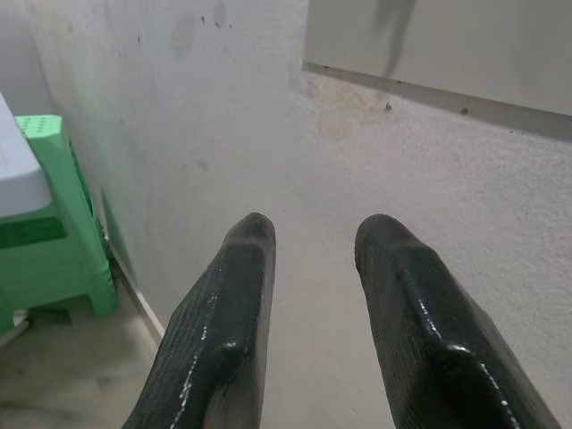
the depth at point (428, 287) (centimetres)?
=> 6.5 cm.
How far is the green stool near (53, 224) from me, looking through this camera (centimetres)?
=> 97.4 cm.
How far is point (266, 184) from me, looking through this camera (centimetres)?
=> 38.7 cm.
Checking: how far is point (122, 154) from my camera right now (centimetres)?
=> 83.9 cm.
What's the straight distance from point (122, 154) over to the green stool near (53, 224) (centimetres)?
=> 32.8 cm.
